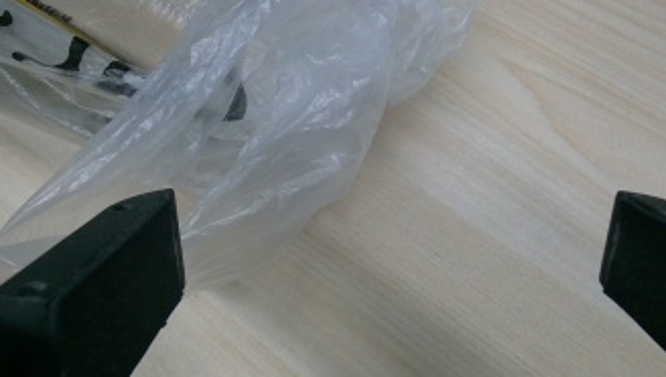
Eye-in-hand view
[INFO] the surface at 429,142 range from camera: 0.177 m
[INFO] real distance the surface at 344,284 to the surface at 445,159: 0.064 m
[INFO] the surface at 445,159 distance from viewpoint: 0.175 m
